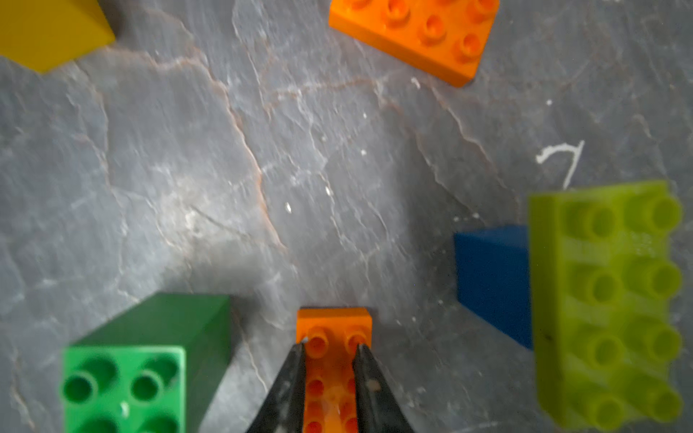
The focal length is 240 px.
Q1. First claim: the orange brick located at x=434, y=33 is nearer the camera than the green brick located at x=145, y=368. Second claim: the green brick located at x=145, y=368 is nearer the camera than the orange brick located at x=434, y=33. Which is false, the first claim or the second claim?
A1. The first claim.

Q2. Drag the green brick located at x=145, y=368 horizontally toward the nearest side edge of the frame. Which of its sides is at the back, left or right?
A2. Right.

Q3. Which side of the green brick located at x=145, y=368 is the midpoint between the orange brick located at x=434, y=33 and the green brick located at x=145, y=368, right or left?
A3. Right.

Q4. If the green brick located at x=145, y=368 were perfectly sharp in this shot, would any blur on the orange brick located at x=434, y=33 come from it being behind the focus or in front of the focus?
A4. Behind the focus.

